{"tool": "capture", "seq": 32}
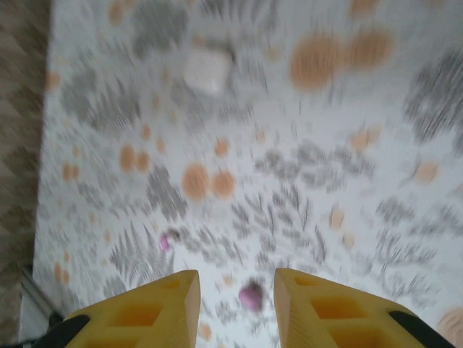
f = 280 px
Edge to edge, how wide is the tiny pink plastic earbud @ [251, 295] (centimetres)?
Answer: Roughly 2.2 cm.
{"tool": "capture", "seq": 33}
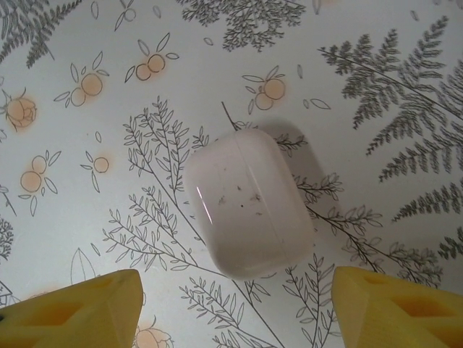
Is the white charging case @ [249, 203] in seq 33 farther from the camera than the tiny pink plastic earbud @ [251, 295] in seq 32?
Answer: No.
